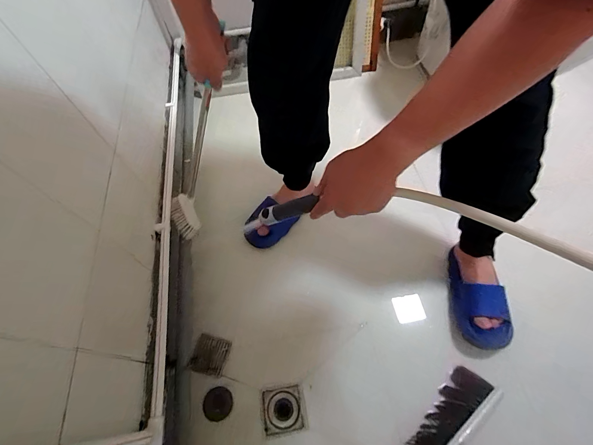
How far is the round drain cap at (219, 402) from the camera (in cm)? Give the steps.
Edges: (217, 386), (217, 422)
Real span ≈ 8.7 cm
Apparent span = 422 − 386 = 36 px
Focal length ≈ 300 px
Depth = focal length × real span / apparent span = 300 × 8.7 / 36 = 72.5 cm
